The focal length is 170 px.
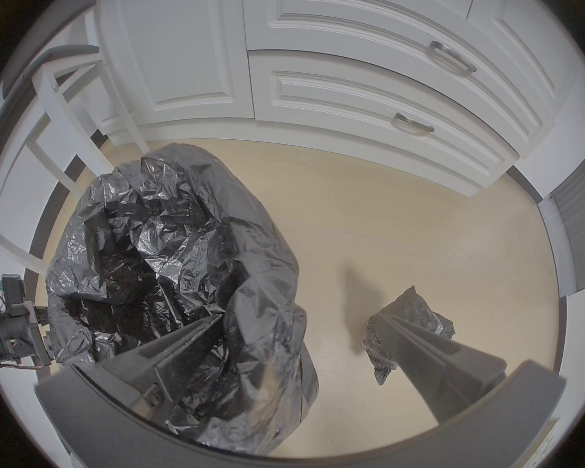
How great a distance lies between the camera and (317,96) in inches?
12.30

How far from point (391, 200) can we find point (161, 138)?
81.8cm

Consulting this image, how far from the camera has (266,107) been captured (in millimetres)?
356

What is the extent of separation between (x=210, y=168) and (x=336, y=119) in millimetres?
384

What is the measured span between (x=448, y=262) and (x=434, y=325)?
311 millimetres

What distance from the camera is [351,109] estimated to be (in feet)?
1.06

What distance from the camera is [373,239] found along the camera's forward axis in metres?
0.35

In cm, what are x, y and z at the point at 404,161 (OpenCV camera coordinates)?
(33.4, -21.7, 41.2)

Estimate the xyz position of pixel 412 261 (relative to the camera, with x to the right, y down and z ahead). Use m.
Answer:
(0.277, 0.063, 0.329)

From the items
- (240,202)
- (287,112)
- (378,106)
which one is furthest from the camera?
(287,112)

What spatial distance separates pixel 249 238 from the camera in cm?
8.3

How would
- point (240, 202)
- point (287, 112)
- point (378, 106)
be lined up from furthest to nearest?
point (287, 112), point (378, 106), point (240, 202)

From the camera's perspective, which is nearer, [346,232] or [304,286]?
[304,286]

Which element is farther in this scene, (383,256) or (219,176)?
(383,256)

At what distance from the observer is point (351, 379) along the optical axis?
23.2 centimetres

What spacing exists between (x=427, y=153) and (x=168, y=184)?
56.5 centimetres

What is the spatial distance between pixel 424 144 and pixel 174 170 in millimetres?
533

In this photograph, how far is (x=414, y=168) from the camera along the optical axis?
421 mm

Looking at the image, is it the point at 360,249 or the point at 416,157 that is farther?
the point at 416,157

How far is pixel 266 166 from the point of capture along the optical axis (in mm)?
428

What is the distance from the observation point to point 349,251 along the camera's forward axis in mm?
336

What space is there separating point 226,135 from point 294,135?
0.22 metres

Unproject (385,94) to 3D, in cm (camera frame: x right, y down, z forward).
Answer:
(20.1, -30.4, 26.4)
